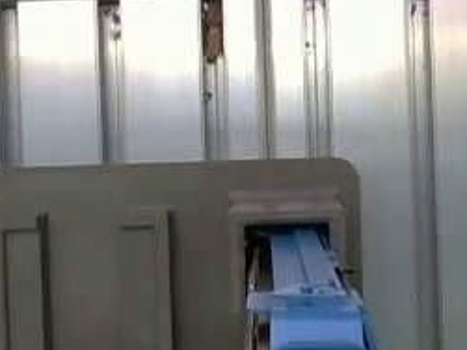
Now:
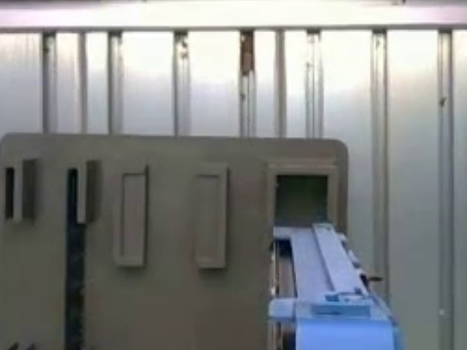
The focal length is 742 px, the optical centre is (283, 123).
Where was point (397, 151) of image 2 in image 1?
[449, 177]
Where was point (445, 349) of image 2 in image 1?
out of view
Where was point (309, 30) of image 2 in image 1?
out of view
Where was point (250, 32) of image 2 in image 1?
out of view
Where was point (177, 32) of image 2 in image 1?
out of view
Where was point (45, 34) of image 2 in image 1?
out of view
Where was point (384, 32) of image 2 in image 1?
out of view
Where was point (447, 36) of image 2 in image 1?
out of view
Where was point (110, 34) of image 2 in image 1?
out of view
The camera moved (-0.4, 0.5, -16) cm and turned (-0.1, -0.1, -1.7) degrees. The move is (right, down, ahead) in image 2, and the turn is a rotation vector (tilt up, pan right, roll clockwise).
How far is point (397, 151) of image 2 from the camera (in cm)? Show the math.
Match in image 1: (449, 177)
Lens distortion: small
Corrected for the turn = (449, 177) rotated by (0.1, 0.1, 1.7) degrees = (449, 181)
Shift in x = 449 - 397 = 52 px
Pixels from centre = 449 - 283 = 166 px
Depth = (focal length · move right - pixels from centre · move ahead) / shift = (742 · (-0.4) - 166 · (-16)) / 52 = (-296.8 - (-2656)) / 52 = 2359.2 / 52 = 45.4 cm
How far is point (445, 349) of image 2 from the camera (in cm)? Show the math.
Match in image 1: out of view, so can't triangulate
Depth by eye ≈ 44.6 cm
